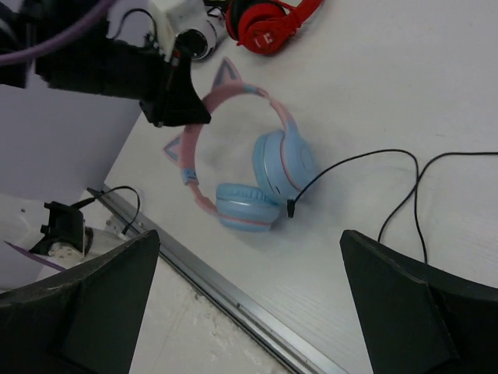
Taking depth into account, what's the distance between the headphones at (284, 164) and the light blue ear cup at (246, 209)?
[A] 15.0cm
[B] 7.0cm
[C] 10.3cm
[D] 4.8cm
[B] 7.0cm
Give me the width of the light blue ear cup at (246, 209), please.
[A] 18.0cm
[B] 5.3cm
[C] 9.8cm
[B] 5.3cm
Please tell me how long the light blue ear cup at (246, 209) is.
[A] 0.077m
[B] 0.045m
[A] 0.077m
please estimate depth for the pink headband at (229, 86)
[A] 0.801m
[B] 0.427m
[B] 0.427m
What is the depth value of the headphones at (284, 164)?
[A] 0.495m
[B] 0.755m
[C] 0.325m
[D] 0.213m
[C] 0.325m
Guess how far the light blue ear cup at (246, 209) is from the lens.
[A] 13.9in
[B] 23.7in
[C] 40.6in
[A] 13.9in
